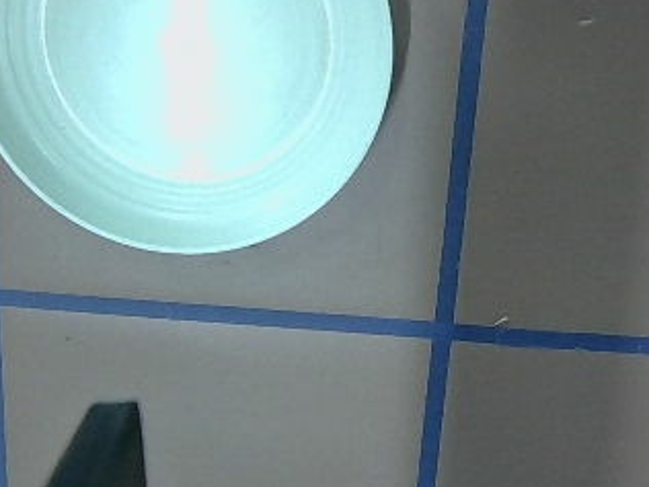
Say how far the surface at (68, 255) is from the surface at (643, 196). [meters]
~0.288 m
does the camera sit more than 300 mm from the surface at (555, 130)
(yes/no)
yes
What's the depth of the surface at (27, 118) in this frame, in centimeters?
~45.2 cm
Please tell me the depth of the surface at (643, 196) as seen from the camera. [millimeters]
~460 mm
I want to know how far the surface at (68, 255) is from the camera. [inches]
~19.5 in
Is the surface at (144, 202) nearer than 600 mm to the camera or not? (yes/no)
yes
